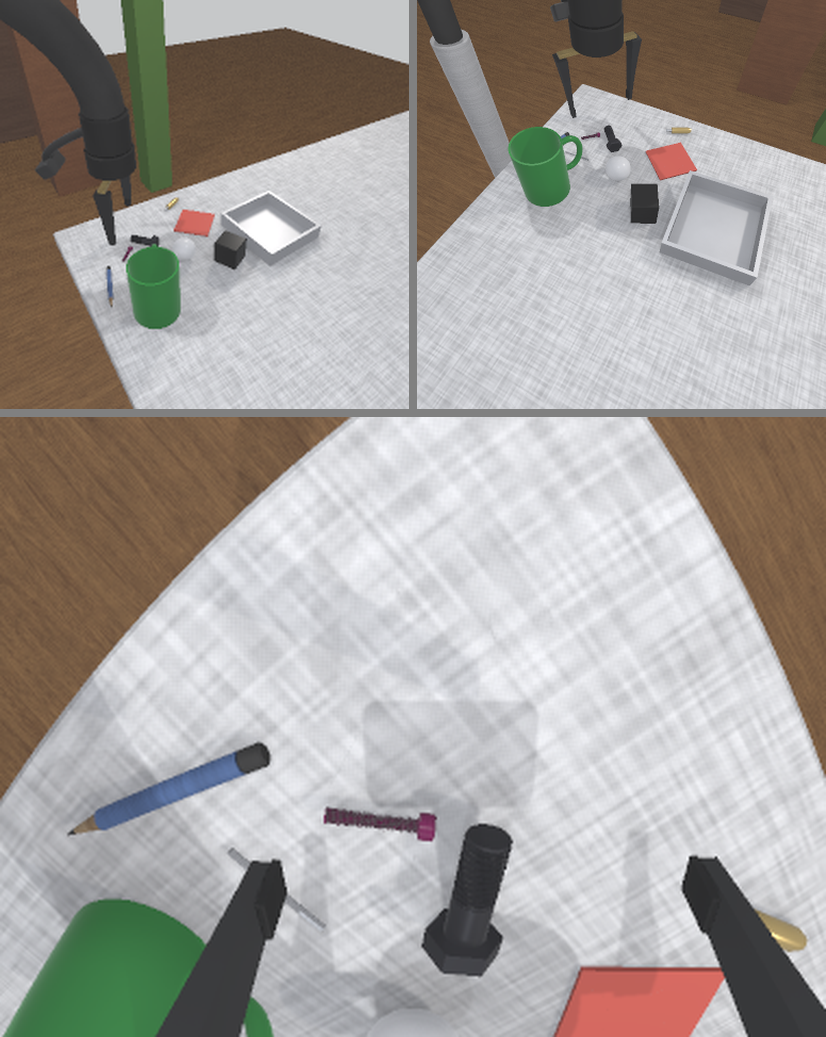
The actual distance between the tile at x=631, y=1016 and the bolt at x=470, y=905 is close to 117 mm.
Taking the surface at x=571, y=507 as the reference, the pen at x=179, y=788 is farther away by 30 mm.
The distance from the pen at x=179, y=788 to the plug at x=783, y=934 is 242 mm.
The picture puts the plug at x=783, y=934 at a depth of 205 mm.
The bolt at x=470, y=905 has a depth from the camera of 189 mm.
